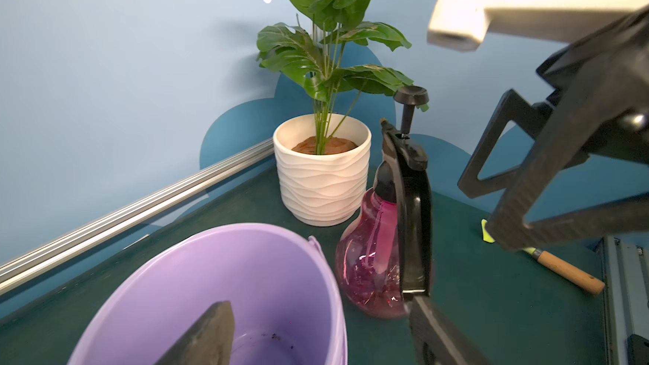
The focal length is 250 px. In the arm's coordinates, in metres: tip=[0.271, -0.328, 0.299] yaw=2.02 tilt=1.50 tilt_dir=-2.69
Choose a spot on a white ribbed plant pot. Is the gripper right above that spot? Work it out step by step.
White ribbed plant pot: pixel (322, 182)
Spot straight below the gripper: below the picture
Offset right in the picture ≈ -0.003 m
Offset up in the picture ≈ 0.308 m
Picture right, in the arm's axes = (cos(yaw), sin(yaw)) = (cos(2.02), sin(2.02)) = (-0.434, 0.901)
Picture up, in the arm's axes = (-sin(yaw), cos(yaw)) = (-0.901, -0.434)
Move = offset right × picture right + offset up × picture up = -0.003 × (-0.434, 0.901) + 0.308 × (-0.901, -0.434) = (-0.276, -0.136) m
New position = tip + move = (0.271, -0.328) + (-0.276, -0.136) = (-0.005, -0.464) m
Distance to move = √((-0.276)² + (-0.136)²) = 0.308 m
Lined up (within 0.02 m)? 0.308 ≥ 0.02, so no
